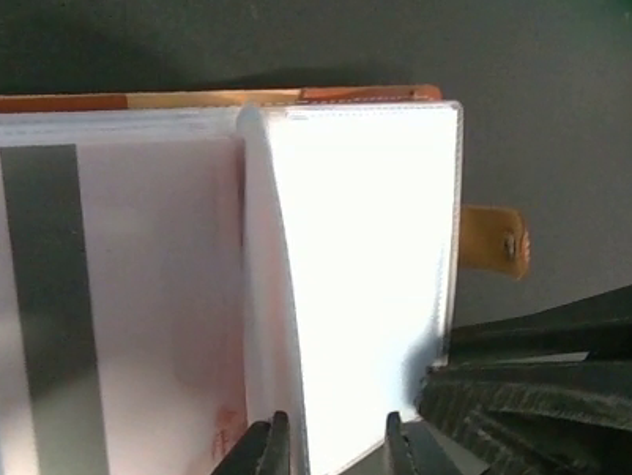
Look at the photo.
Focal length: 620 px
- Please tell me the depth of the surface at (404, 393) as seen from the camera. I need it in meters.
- About 0.177m
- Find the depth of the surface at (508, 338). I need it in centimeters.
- About 18.6cm
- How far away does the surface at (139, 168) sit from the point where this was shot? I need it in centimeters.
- About 11.7cm
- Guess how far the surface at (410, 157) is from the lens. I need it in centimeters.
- About 16.4cm
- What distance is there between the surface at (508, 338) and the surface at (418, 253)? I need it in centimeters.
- About 4.3cm
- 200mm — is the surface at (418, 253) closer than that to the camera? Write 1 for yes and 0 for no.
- 1
